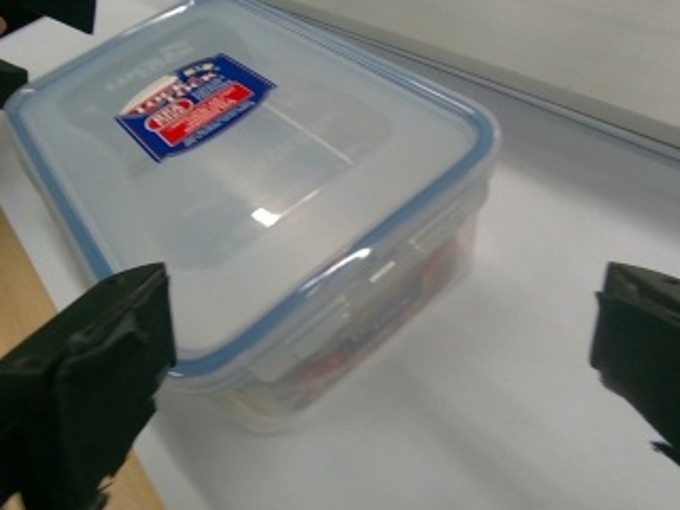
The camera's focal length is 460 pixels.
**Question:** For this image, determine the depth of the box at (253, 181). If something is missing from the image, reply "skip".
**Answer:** The photo places the box at (253, 181) at a depth of 146 millimeters.

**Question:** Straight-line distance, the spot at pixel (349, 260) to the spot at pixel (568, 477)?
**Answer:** The real-world distance between the spot at pixel (349, 260) and the spot at pixel (568, 477) is approximately 97 millimeters.

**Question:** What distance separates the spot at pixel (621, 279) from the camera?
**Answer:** From where the picture was taken, the spot at pixel (621, 279) is about 83 millimeters away.

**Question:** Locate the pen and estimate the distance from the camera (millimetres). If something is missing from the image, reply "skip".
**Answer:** skip

